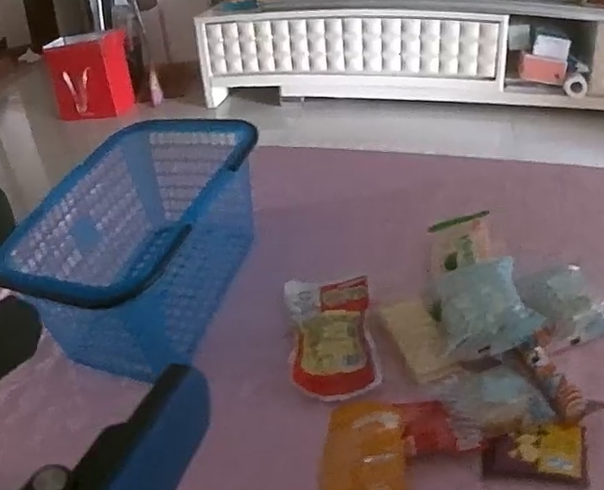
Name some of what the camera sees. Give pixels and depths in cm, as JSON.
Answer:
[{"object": "long white cabinet", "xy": [353, 43], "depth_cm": 172.8}, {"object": "red packet", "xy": [433, 424], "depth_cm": 35.5}, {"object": "small dark brown packet", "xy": [540, 451], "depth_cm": 31.6}, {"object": "pale cream flat bar", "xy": [413, 341], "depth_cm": 41.7}, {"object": "flat orange pouch", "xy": [364, 451], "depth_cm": 34.7}, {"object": "puffy light blue bag", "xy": [482, 306], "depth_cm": 38.1}]

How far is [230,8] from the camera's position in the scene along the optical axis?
1.831 meters

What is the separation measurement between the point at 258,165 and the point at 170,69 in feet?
6.028

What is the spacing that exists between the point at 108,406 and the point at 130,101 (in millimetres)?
2039

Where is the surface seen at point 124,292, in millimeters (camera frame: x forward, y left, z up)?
(339, 123, -32)

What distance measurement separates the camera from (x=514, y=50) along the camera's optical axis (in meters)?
1.617

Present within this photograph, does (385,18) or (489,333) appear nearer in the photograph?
(489,333)

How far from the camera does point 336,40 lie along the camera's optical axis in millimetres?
1738

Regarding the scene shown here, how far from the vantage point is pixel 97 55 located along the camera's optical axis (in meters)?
1.953

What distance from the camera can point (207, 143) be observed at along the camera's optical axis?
542mm

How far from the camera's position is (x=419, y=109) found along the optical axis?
5.880 ft

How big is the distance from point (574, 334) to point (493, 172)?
11.39 inches

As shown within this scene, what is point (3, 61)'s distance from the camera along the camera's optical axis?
3.573m

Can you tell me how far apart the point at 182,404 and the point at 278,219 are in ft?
1.625

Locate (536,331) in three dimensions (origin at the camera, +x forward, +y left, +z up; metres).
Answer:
(0.380, -0.185, -0.071)

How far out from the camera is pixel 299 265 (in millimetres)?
529

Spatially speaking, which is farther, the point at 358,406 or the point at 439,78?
the point at 439,78

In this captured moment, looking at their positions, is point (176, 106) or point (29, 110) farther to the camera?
point (29, 110)
